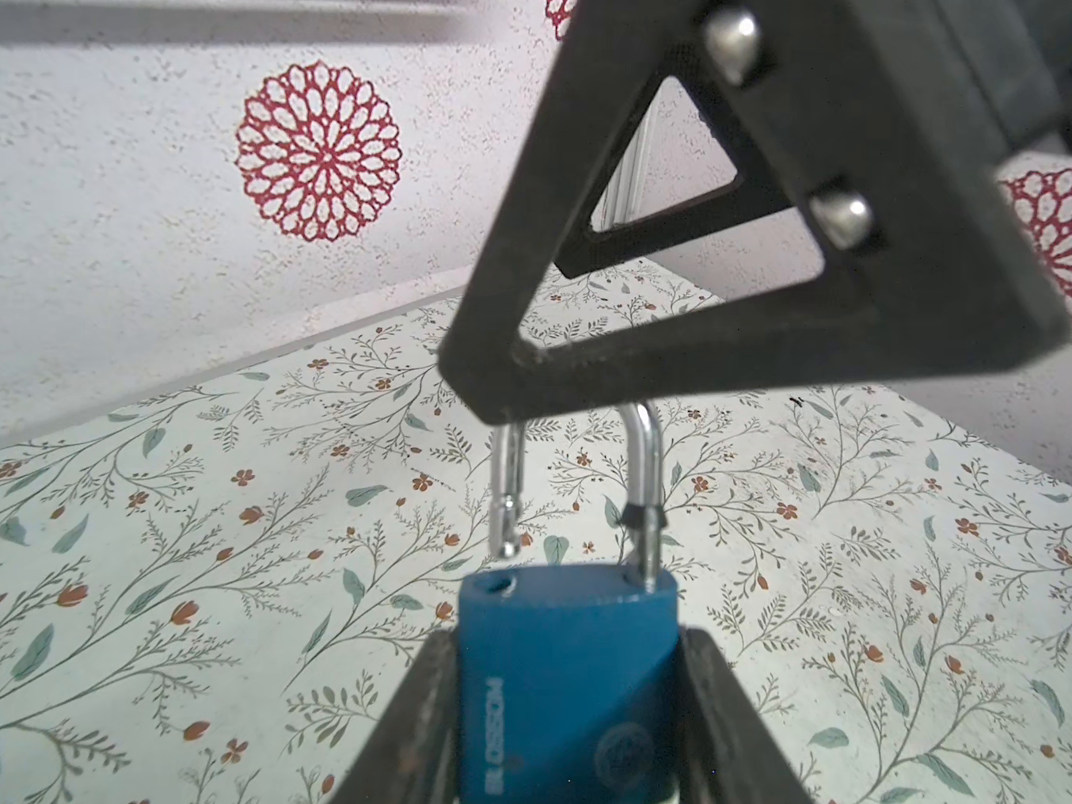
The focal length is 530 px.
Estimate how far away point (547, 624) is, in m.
0.09
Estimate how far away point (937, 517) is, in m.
0.48
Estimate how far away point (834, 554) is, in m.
0.43
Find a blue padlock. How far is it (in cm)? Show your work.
Pixel: (568, 634)
Opposite edges: (459, 614), (676, 613)
Size in pixels = sqrt((676 - 459)^2 + (614 - 613)^2) = 217 px
Physical size: about 3.6 cm
Distance from the camera = focal length * physical size / size in pixels = 530 * 3.6 / 217 = 8.8 cm
